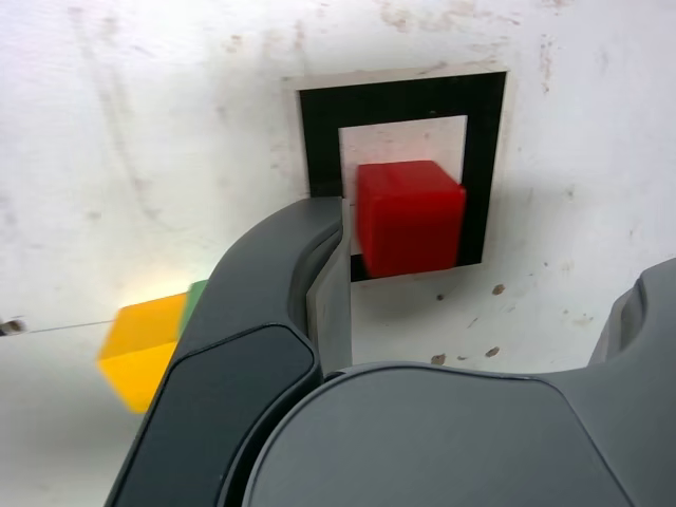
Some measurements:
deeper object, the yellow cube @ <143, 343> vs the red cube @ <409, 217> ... The yellow cube
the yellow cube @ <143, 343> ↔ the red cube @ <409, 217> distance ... 14.0 cm
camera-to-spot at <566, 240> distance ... 24.3 cm
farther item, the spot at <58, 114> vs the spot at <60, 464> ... The spot at <60, 464>
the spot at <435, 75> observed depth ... 18.5 cm
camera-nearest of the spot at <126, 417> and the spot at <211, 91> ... The spot at <211, 91>
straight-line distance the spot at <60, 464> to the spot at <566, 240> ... 36.2 cm
